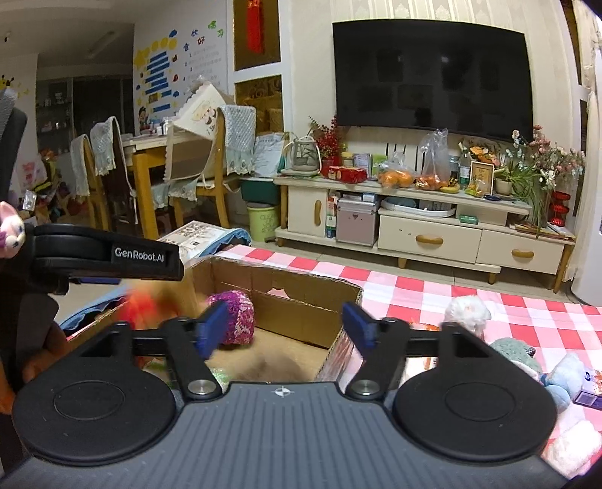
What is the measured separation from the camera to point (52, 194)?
2.420 meters

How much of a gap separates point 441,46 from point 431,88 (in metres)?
0.265

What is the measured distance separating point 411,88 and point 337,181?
67.1 centimetres

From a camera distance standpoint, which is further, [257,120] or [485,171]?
[257,120]

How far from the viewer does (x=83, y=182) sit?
5.076 feet

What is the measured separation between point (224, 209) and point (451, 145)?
1370 mm

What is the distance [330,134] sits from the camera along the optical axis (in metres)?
1.554

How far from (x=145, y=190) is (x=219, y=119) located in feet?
2.042

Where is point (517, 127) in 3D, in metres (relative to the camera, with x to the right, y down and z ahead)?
(1.179, -0.560, 0.989)

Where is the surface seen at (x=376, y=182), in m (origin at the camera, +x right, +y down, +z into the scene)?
(0.451, -0.275, 1.371)

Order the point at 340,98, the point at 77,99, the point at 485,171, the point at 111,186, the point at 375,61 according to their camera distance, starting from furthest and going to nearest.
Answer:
the point at 77,99 > the point at 111,186 > the point at 340,98 > the point at 375,61 > the point at 485,171

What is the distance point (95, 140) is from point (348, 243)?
66.39 inches

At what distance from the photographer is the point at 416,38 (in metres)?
1.104

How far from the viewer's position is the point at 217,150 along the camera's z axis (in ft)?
5.032

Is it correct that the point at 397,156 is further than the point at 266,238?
No

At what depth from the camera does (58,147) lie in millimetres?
2586

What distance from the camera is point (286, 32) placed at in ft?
4.858

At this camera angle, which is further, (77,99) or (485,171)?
(77,99)

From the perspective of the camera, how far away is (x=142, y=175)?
1506 mm

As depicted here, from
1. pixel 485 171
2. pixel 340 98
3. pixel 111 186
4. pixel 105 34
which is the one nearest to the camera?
pixel 485 171

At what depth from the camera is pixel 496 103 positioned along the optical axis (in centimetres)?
101.4

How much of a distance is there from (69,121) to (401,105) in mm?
3881

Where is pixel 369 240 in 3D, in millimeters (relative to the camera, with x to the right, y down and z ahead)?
(410, 21, 1377)
